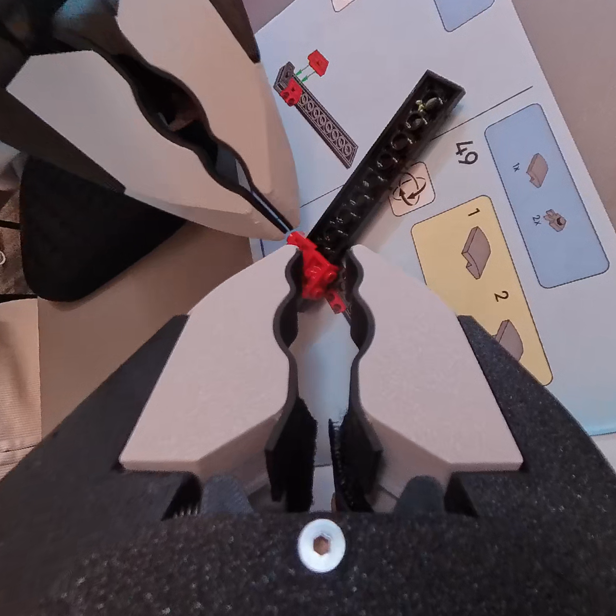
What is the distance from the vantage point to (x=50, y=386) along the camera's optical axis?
0.28 m

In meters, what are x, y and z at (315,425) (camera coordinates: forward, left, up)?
(0.153, -0.004, -0.044)

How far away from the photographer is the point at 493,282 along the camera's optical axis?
0.386 feet

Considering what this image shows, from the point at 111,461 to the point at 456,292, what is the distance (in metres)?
0.10

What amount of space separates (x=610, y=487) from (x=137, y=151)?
14.2 centimetres

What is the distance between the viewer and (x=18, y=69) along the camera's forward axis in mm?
112

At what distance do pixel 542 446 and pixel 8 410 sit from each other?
32.1 cm

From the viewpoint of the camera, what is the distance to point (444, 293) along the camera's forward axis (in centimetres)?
12.6

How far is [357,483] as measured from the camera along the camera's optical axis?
0.14 m

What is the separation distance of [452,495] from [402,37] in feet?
0.50

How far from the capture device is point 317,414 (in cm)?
15.3

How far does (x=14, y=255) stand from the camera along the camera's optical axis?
2.12m

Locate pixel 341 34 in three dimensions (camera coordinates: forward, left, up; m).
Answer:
(0.154, -0.015, 0.115)

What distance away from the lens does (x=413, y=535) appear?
0.05m

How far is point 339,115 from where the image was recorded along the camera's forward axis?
0.15 meters

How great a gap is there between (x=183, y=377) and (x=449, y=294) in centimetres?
8.6

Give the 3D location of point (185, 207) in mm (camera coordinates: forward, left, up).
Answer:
(133, 41, 35)
